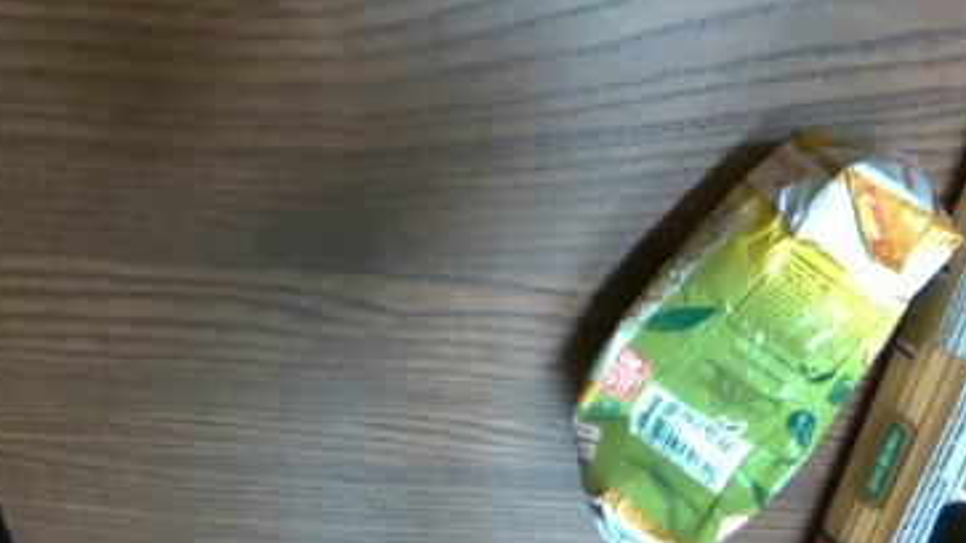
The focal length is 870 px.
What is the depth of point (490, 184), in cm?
27.6
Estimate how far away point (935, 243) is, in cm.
23.4
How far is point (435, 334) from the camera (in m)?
0.29
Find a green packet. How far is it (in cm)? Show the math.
Pixel: (754, 331)
Opposite edges: (604, 534), (887, 157)
Span in pixels = √((887 − 604)² + (534 − 157)²) = 471 px
Real span ≈ 13.9 cm
Distance from the camera = focal length × real span ÷ span in pixels = 870 × 13.9 ÷ 471 = 25.7 cm
